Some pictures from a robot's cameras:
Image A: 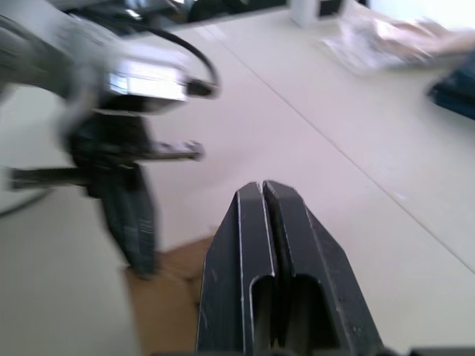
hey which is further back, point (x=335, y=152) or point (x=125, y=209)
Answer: Looks like point (x=335, y=152).
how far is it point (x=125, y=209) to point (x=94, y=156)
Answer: That's roughly 4.0 centimeters.
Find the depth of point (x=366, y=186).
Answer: Looks like 33.1 centimeters.
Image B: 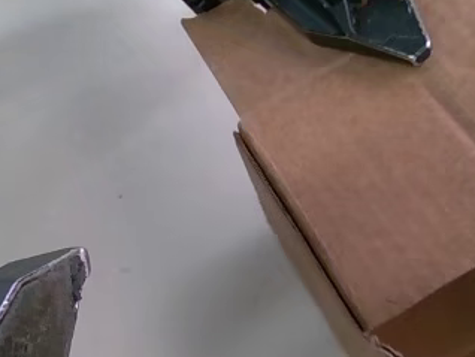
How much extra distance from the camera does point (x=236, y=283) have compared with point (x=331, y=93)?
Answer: 6.3 centimeters, approximately.
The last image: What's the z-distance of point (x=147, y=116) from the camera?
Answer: Its depth is about 25.4 centimeters.
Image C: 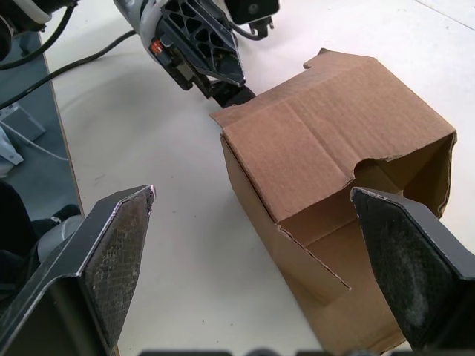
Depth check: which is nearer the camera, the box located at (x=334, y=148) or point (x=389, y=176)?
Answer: Should be the box located at (x=334, y=148).
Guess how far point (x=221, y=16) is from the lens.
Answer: The depth is 17.7 centimeters.
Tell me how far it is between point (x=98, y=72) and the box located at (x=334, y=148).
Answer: Roughly 29.2 centimeters.
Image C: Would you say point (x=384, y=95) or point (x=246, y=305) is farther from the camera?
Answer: The more distant is point (x=246, y=305).
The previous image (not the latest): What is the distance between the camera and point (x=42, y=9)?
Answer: I'd say 30.5 centimeters.
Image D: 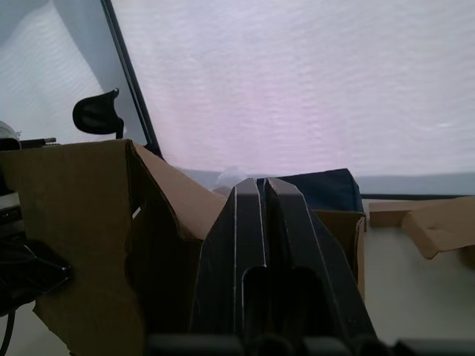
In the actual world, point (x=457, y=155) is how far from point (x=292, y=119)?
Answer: Estimated: 36.2 centimeters.
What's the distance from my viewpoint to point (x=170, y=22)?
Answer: About 76.3 centimeters.
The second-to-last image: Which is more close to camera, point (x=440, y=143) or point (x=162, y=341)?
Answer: Pretty sure it's point (x=440, y=143).
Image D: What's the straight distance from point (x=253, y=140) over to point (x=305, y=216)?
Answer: Roughly 74.5 centimeters in a straight line.
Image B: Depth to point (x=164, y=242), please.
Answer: Looks like 21.9 centimeters.
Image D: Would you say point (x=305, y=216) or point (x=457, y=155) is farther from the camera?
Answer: It's point (x=457, y=155).
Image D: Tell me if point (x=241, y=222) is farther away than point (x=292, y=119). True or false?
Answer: False
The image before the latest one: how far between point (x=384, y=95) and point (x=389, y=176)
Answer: Approximately 5.3 centimeters.
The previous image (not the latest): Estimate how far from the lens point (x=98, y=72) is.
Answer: It's 32.3 centimeters away.
